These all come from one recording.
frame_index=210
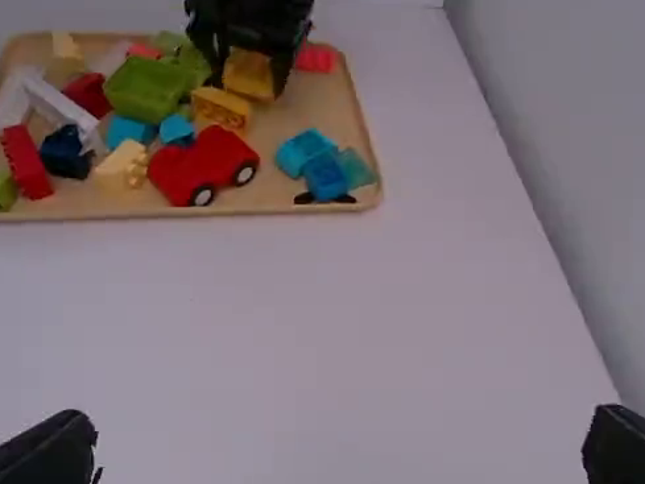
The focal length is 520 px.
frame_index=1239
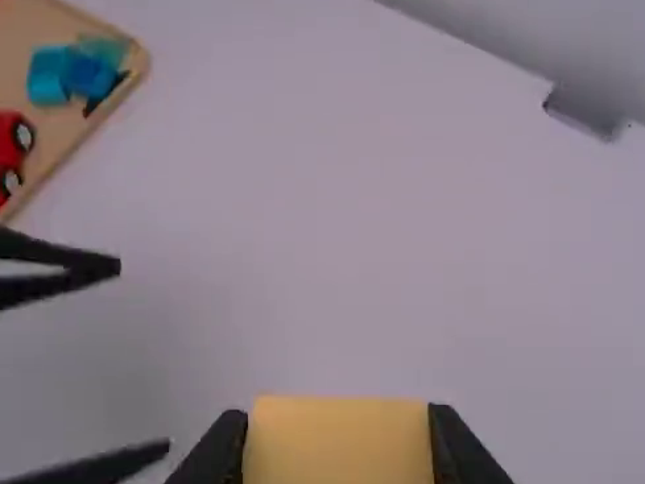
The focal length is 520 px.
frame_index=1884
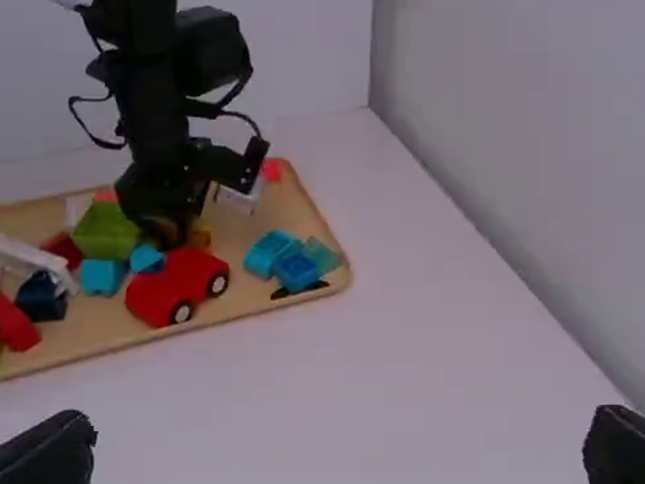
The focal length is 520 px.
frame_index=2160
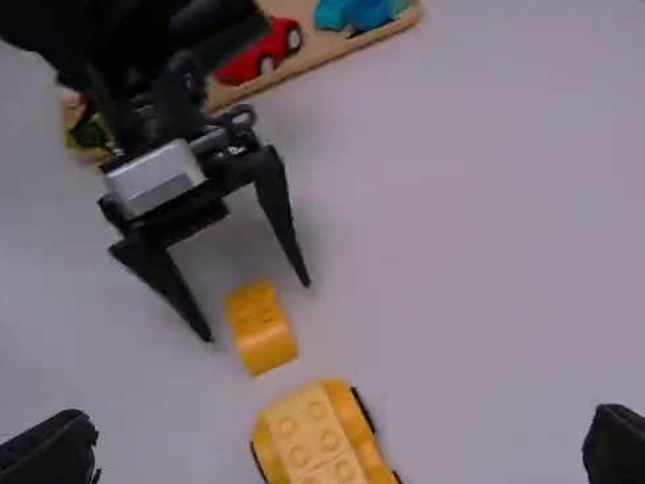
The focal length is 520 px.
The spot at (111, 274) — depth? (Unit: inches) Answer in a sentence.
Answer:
Relative to the camera, the spot at (111, 274) sits at a depth of 15.4 inches.
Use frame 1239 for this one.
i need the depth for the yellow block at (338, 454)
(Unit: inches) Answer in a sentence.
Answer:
The camera is separated from the yellow block at (338, 454) by 3.2 inches.
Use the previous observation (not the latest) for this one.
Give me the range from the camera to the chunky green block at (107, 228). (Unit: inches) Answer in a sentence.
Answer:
Along the camera's viewing axis, the chunky green block at (107, 228) is 21.2 inches out.
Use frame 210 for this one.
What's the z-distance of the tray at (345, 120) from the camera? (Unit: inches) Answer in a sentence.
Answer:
The distance between the lens and the tray at (345, 120) is 22.9 inches.
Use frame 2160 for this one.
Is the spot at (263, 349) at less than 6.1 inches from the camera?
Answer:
No.
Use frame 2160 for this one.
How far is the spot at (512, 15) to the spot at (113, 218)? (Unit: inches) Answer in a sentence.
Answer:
The estimated distance from the spot at (113, 218) to the spot at (512, 15) is 16.4 inches.
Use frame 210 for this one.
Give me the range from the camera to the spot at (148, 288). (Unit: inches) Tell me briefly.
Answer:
The spot at (148, 288) sits 16.8 inches from the camera.
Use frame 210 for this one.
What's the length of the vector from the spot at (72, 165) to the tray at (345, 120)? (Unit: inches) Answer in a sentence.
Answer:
The direct distance between the spot at (72, 165) and the tray at (345, 120) works out to 11.1 inches.
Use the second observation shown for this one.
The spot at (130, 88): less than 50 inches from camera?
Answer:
Yes.
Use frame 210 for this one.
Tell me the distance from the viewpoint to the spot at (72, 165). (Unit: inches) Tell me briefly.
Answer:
The depth of the spot at (72, 165) is 18.1 inches.
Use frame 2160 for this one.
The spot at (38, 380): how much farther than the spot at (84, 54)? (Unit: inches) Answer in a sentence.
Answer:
The distance from the camera to the spot at (38, 380) exceeds that to the spot at (84, 54) by 2.1 inches.
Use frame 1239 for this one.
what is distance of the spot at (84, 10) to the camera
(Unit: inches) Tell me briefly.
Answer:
The depth of the spot at (84, 10) is 20.6 inches.
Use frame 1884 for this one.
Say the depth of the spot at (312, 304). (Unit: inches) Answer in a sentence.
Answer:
From the look of it, the spot at (312, 304) is 20.2 inches from the camera.
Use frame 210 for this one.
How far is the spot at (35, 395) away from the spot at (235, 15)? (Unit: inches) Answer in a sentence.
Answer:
The 3D distance between the spot at (35, 395) and the spot at (235, 15) comes to 13.4 inches.
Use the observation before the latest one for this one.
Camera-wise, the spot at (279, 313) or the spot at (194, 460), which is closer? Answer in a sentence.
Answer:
For the spot at (279, 313) versus the spot at (194, 460), closer to the camera is the spot at (194, 460).
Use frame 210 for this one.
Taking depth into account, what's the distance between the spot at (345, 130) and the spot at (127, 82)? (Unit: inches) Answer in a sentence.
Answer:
The 3D distance between the spot at (345, 130) and the spot at (127, 82) comes to 9.0 inches.
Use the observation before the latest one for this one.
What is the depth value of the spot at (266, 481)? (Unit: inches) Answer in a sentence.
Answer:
The spot at (266, 481) appears at a camera distance of 14.7 inches.
